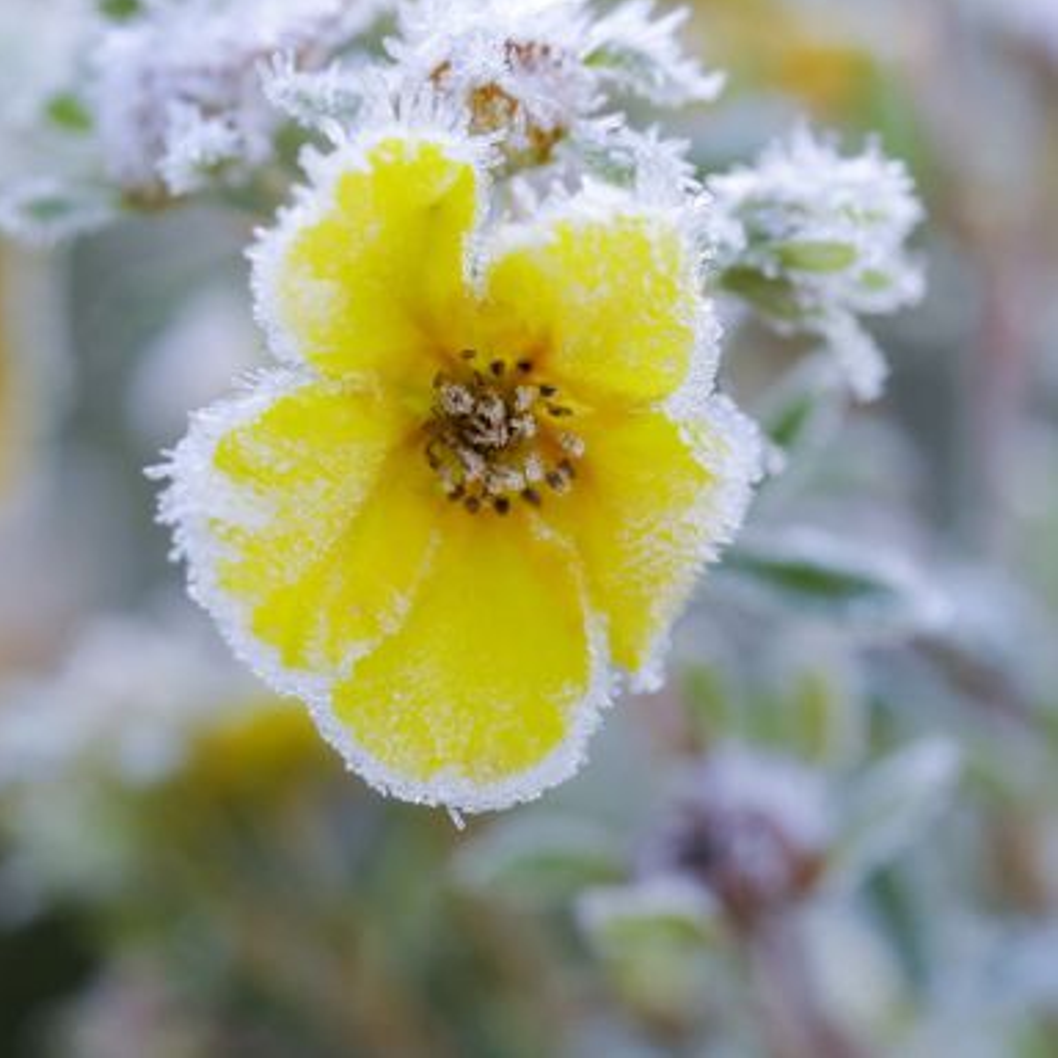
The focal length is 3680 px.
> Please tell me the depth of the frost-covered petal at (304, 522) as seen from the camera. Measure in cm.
17.1
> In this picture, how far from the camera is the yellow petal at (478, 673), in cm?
17.3
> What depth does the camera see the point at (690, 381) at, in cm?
16.8
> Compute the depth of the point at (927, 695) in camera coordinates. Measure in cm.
24.1
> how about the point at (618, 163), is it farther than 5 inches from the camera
Yes.
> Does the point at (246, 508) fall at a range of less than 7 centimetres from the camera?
No.
